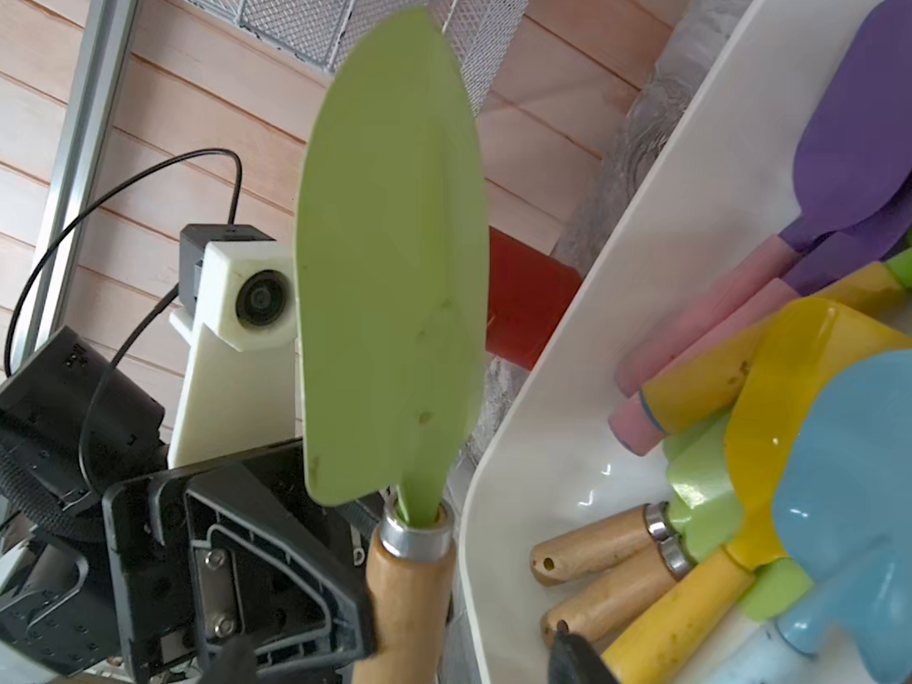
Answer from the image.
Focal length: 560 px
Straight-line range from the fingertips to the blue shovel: sixteen centimetres.
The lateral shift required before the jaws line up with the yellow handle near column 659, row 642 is eleven centimetres right.
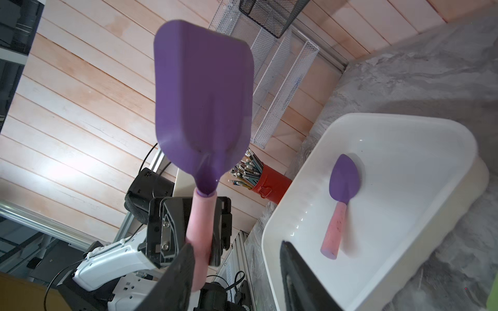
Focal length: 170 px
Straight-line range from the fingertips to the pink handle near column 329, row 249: twenty-six centimetres.
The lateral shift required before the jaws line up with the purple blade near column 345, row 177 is twenty-two centimetres right.
